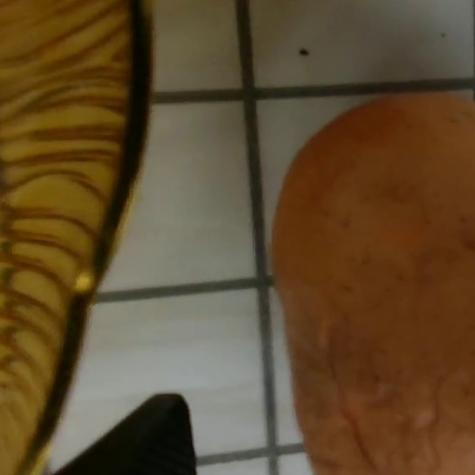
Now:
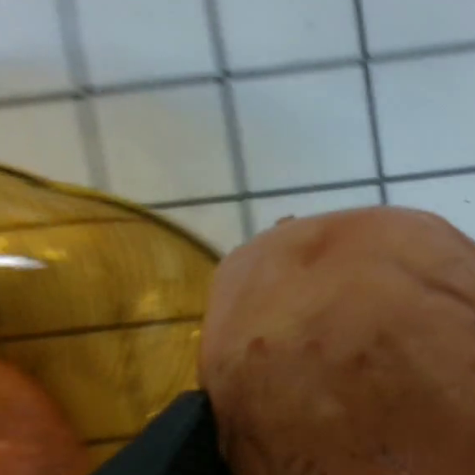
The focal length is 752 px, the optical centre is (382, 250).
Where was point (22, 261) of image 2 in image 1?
out of view
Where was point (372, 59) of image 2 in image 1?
out of view
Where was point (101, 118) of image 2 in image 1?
out of view
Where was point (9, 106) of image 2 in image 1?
out of view
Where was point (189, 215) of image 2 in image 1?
out of view
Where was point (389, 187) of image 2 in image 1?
out of view
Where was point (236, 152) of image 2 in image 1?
out of view
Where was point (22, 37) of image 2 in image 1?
out of view
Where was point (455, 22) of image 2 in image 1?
out of view
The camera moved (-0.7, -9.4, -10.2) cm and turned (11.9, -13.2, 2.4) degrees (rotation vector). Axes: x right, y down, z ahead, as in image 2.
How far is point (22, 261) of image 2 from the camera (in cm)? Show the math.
Match in image 1: out of view, so can't triangulate
Estimated depth ≈ 24.6 cm
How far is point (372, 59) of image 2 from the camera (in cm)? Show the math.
Match in image 1: out of view, so can't triangulate
Estimated depth ≈ 24.5 cm
